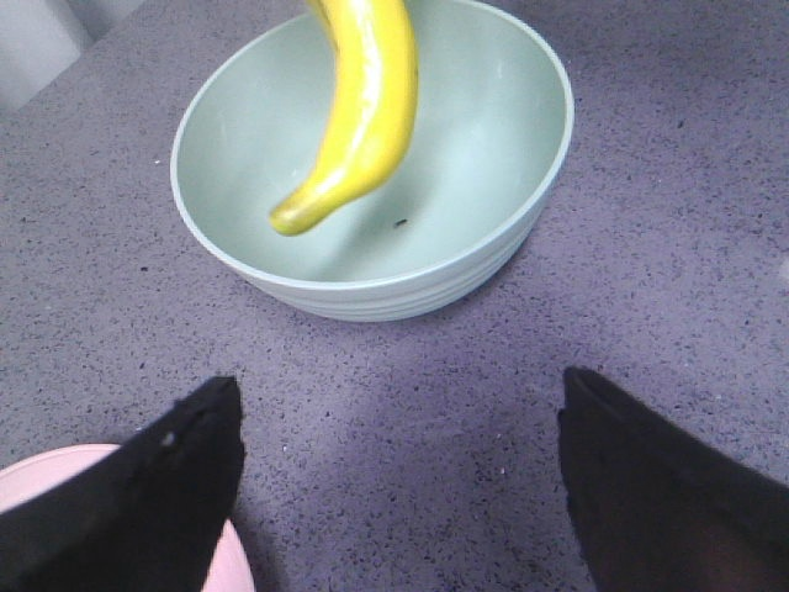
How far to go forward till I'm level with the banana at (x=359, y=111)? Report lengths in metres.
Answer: 0.144 metres
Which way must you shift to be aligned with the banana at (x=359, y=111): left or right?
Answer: left
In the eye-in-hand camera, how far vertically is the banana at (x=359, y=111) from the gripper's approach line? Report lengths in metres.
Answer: 0.047 metres up
